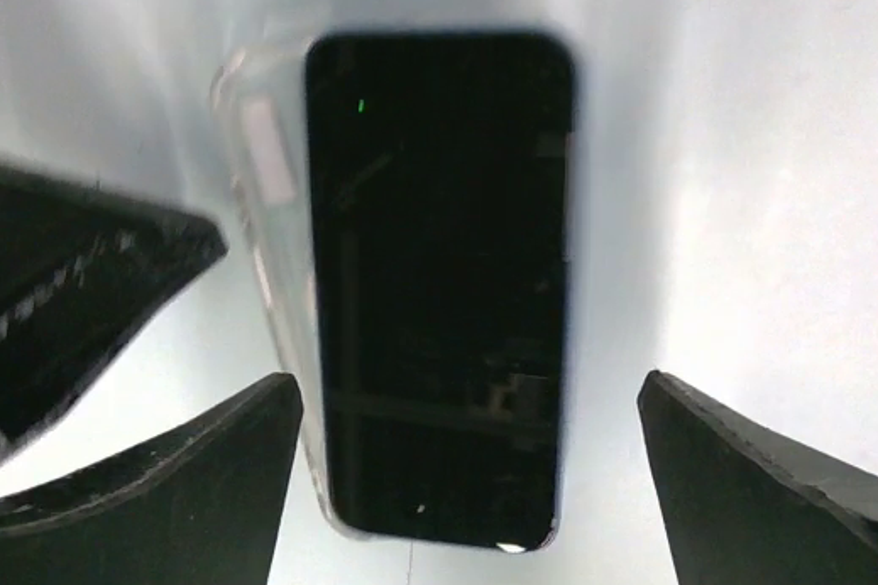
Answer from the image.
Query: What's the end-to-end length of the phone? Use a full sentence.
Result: The real-world length of the phone comes to approximately 0.155 m.
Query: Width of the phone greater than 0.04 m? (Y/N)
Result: Y
